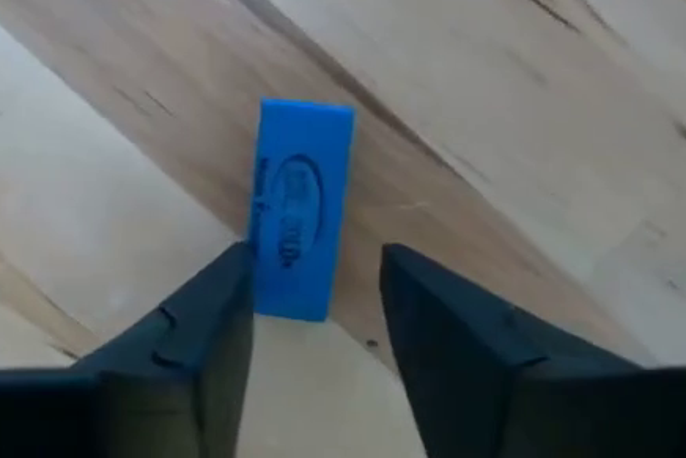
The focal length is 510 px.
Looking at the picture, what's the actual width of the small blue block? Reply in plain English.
It measures about 0.019 m.
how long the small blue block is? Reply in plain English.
Roughly 0.046 m at its longest.
